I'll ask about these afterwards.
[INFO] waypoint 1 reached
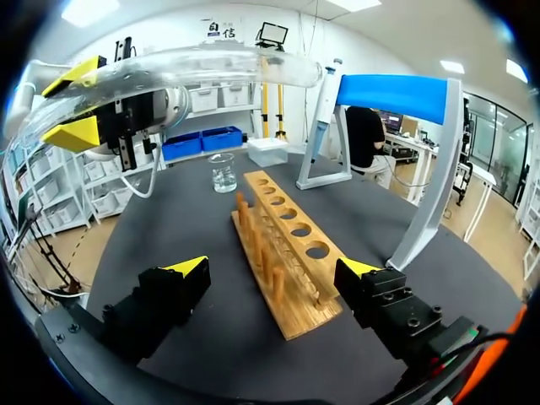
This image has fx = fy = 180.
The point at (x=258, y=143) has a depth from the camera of 581 mm.
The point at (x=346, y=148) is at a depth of 417 mm.
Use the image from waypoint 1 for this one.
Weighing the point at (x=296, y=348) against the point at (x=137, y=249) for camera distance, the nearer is the point at (x=296, y=348).
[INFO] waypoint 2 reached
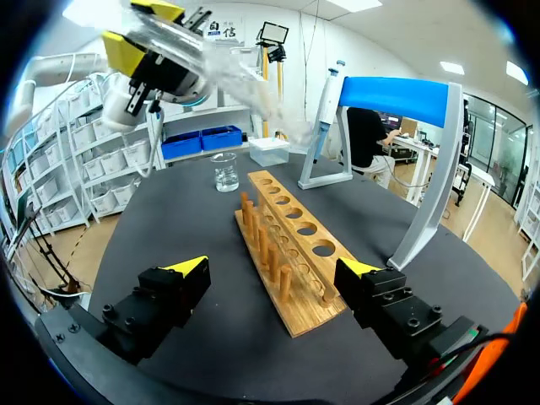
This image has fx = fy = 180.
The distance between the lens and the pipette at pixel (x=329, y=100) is 296 mm.
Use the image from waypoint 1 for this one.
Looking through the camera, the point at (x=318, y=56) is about 2092 mm away.
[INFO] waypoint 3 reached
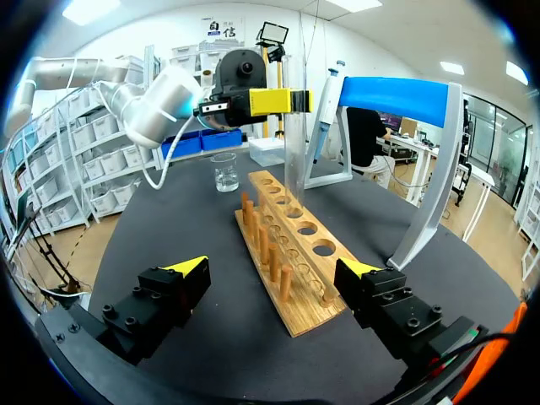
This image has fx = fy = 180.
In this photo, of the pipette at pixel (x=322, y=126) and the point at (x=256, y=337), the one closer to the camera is the point at (x=256, y=337).
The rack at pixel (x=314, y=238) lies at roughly 163 mm from the camera.
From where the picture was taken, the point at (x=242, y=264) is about 239 mm away.
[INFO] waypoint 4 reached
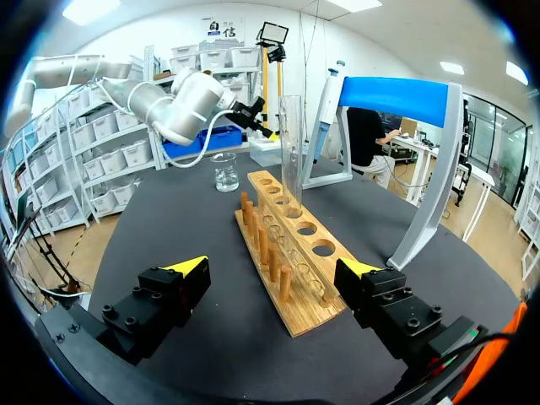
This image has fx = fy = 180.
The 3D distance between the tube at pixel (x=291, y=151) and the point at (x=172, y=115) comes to 334 mm.
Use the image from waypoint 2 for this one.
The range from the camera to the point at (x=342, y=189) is 423 mm.
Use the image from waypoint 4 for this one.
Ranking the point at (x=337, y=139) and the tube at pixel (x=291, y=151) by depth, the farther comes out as the point at (x=337, y=139).
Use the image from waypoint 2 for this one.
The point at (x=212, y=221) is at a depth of 327 mm.
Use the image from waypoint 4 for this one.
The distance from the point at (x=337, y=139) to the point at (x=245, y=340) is 3084 mm.
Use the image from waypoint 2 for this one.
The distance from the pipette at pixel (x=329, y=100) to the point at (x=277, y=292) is 333 mm.
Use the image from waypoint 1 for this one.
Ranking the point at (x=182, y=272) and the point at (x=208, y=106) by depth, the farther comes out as the point at (x=208, y=106).
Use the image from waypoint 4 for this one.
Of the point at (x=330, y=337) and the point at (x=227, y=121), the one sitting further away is the point at (x=227, y=121).
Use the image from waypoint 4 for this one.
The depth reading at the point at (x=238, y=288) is 203 mm.
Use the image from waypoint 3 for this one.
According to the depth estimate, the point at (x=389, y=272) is 69 mm from the camera.
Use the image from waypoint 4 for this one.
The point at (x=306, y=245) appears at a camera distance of 156 mm.
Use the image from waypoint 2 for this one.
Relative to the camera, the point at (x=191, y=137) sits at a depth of 1955 mm.
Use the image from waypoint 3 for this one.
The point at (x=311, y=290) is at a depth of 184 mm.
